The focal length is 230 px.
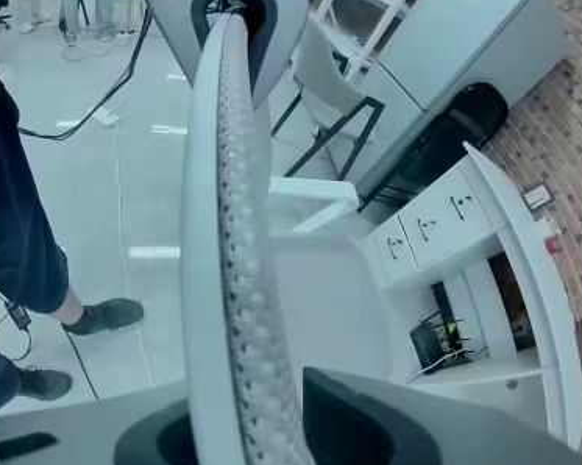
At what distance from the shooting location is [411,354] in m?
1.084

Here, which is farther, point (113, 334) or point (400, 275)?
point (400, 275)

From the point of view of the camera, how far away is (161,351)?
2.161 ft

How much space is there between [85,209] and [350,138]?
118.8cm

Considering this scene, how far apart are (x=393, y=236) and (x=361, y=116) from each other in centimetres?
59.5

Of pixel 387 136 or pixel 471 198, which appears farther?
pixel 387 136

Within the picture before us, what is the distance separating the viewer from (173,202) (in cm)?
95.6

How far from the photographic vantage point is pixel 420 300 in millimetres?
1309

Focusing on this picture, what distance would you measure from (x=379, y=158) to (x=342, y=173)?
216 millimetres

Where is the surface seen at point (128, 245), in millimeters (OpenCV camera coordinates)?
(-618, 40, 783)

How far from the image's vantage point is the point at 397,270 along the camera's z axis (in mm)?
1103

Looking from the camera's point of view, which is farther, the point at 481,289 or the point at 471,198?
the point at 481,289

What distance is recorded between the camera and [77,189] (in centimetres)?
78.9

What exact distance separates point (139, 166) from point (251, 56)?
108.5cm

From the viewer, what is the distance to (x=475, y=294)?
3.512 feet

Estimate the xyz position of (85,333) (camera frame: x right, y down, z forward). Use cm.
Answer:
(-63.8, 29.9, 53.6)

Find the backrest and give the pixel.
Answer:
(228, 203)

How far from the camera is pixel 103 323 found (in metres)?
0.578
